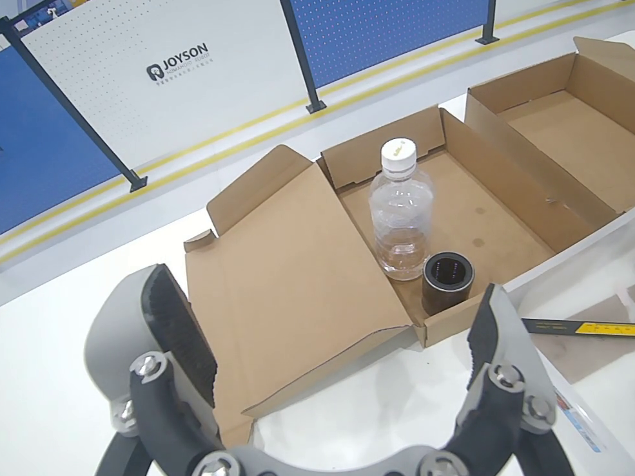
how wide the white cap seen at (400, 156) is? 0.03 m
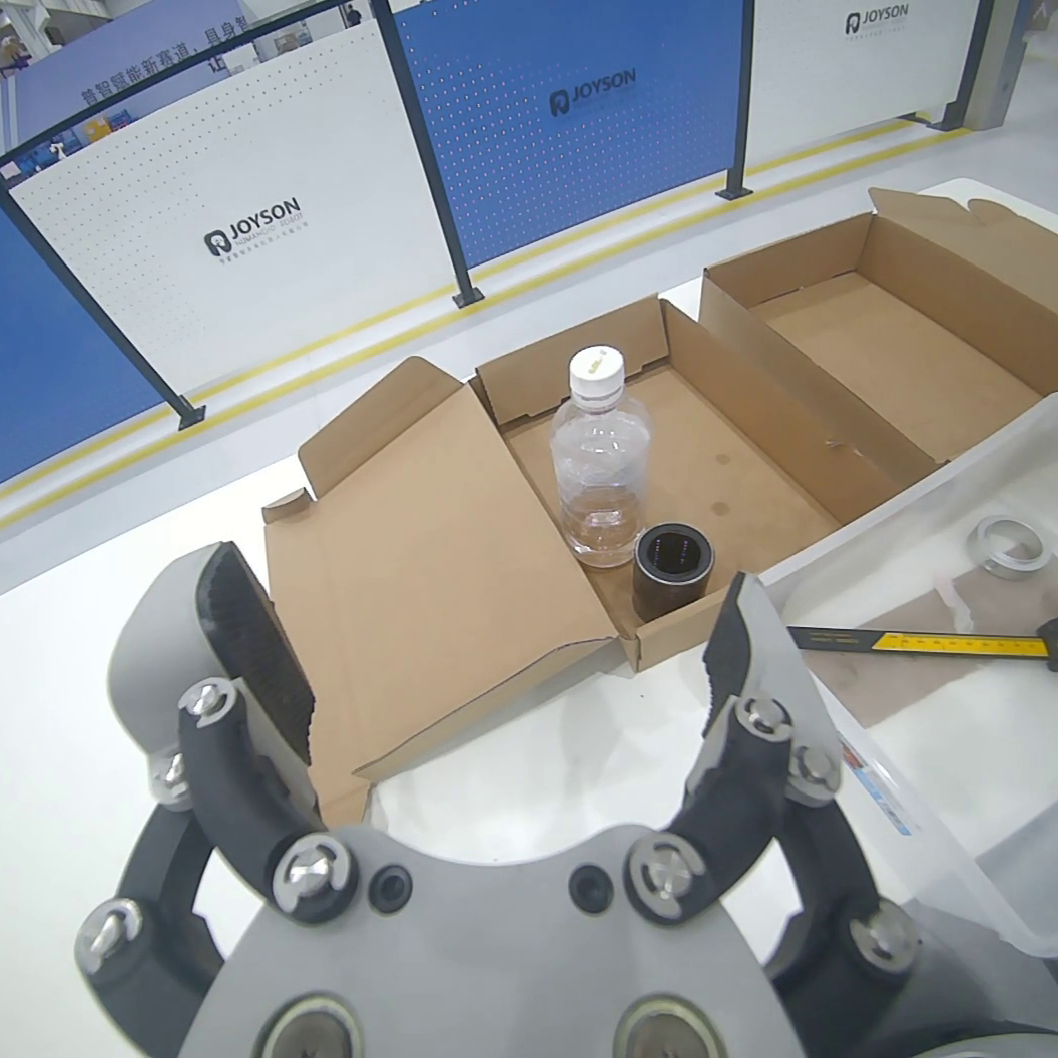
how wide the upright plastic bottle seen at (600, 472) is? 0.06 m
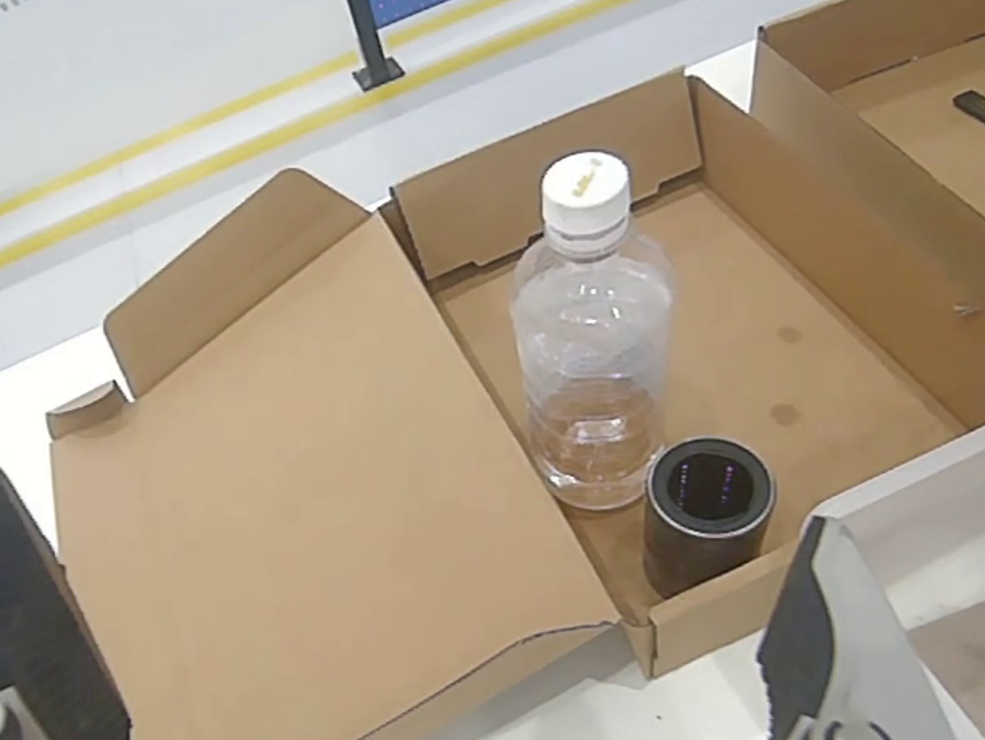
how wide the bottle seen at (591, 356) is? 0.06 m
